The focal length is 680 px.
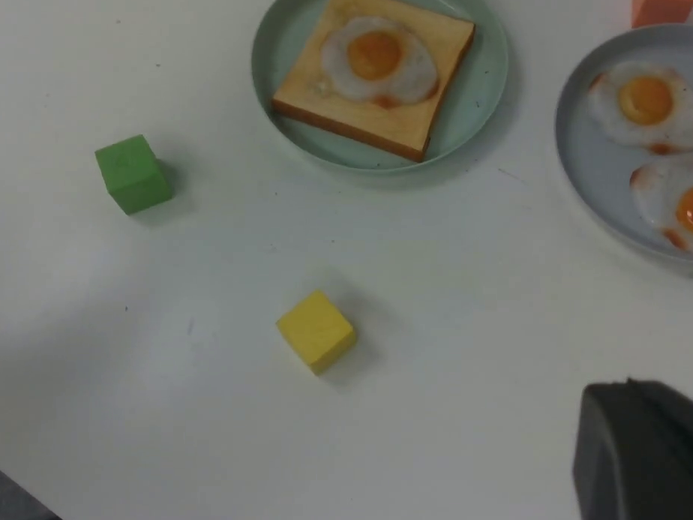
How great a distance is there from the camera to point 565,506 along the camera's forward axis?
428 mm

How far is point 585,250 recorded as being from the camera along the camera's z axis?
0.49 metres

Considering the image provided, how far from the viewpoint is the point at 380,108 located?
0.49m

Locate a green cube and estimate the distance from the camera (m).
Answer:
(133, 172), 0.467 m

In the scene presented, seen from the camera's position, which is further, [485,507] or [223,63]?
[223,63]

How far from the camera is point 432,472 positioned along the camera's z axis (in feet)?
1.43

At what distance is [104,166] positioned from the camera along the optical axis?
46.8cm

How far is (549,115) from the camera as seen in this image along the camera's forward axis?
529 millimetres

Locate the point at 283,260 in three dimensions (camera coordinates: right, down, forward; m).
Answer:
(-0.045, 0.000, 0.488)

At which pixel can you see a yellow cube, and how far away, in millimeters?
[316, 331], 428 millimeters

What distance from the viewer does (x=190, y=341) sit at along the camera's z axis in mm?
467

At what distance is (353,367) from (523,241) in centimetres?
15.3

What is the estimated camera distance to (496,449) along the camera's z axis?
44.1cm

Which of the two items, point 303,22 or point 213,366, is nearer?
point 213,366

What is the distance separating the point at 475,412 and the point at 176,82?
33.8cm

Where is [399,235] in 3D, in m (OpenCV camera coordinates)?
(0.038, -0.017, 0.494)

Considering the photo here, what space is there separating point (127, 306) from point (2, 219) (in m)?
0.12

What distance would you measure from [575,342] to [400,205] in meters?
0.15
